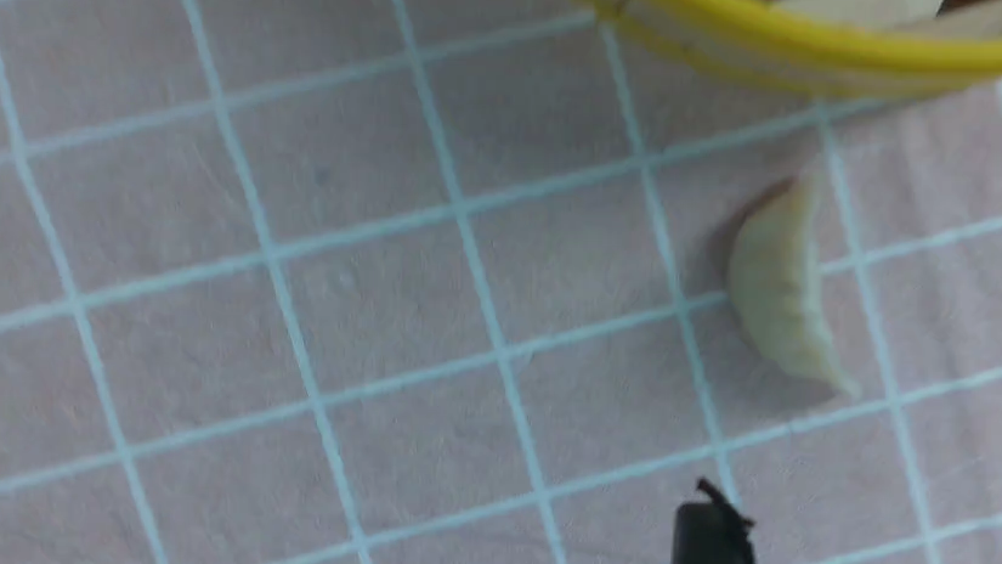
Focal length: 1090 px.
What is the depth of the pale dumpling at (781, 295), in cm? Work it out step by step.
Physical size ≈ 2.4 cm
Edge pixels: (733, 304), (820, 288)
Size in pixels = √((820 − 733)² + (304 − 288)²) = 88 px
Depth = focal length × physical size / size in pixels = 1090 × 2.4 / 88 = 29.7 cm
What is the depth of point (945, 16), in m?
0.267
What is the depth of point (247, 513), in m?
0.285
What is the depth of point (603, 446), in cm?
29.3
